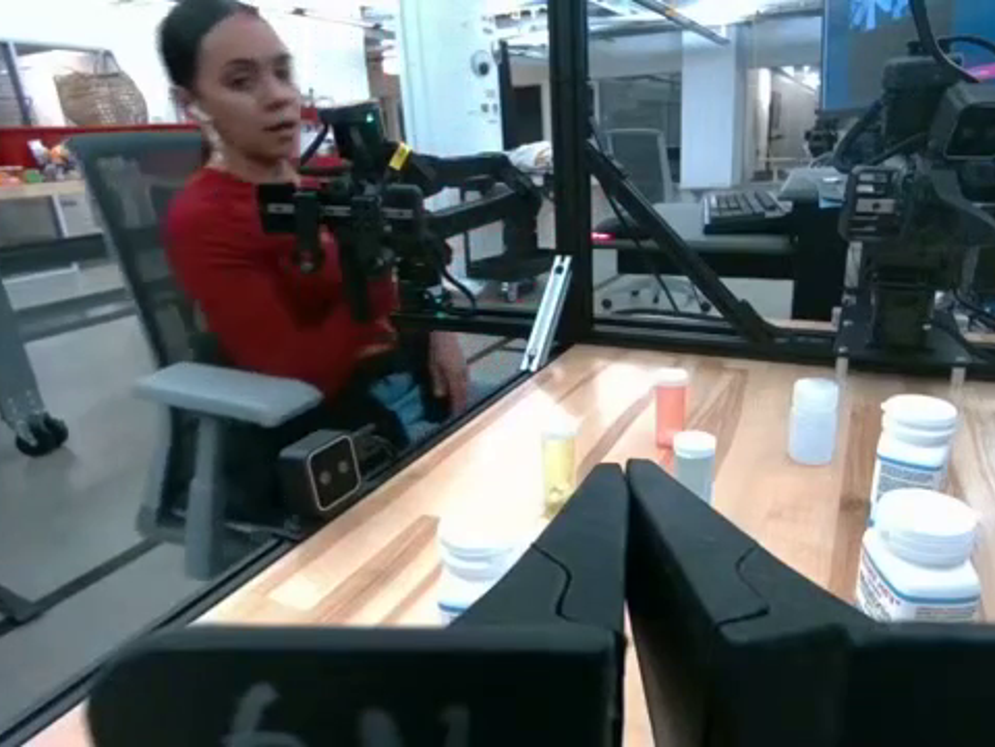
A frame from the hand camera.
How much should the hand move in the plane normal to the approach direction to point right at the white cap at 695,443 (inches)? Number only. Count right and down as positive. 3.0, 5.2
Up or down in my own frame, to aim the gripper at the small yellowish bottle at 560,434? down
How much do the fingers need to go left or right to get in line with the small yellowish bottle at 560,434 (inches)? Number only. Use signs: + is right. -0.3
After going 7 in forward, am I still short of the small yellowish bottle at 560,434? Yep.
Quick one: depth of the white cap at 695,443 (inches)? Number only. 16.8
